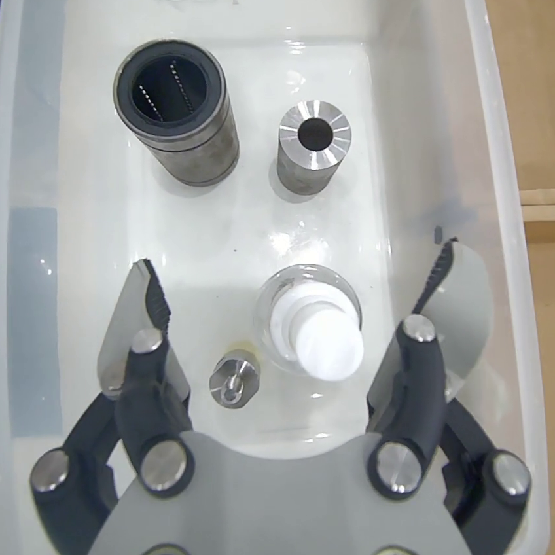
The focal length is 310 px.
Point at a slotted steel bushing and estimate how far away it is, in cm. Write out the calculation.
Location: (311, 148)
Endpoints: (278, 146), (348, 149)
Size in pixels = √((348 - 278)² + (149 - 146)²) = 70 px
Physical size ≈ 3.6 cm
Distance = focal length × physical size / size in pixels = 310 × 3.6 / 70 = 15.9 cm
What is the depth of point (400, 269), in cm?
20.6
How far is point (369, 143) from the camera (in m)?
0.217
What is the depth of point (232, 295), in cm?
20.2
